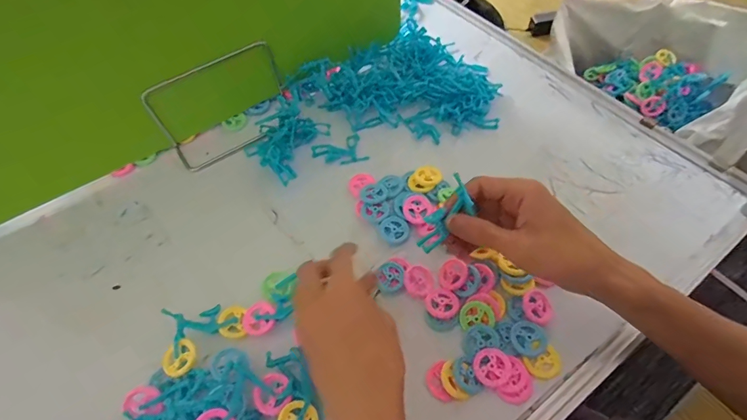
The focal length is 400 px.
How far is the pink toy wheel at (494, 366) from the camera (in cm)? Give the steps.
Endpoints: (492, 348), (492, 388)
Physical span ≈ 3.3 cm
Span in pixels = 388 − 348 = 40 px
Depth = focal length × physical span ÷ span in pixels = 400 × 3.3 ÷ 40 = 33.0 cm
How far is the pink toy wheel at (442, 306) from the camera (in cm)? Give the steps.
Endpoints: (424, 303), (460, 303)
Physical span ≈ 3.3 cm
Span in pixels = 460 − 424 = 36 px
Depth = focal length × physical span ÷ span in pixels = 400 × 3.3 ÷ 36 = 36.7 cm
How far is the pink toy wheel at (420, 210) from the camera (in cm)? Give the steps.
Endpoints: (426, 197), (406, 220)
Physical span ≈ 3.1 cm
Span in pixels = √((426 − 406)² + (220 − 197)²) = 30 px
Depth = focal length × physical span ÷ span in pixels = 400 × 3.1 ÷ 30 = 41.3 cm
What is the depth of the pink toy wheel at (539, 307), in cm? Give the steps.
Endpoints: (537, 288), (537, 324)
Physical span ≈ 3.1 cm
Span in pixels = 324 − 288 = 36 px
Depth = focal length × physical span ÷ span in pixels = 400 × 3.1 ÷ 36 = 34.4 cm
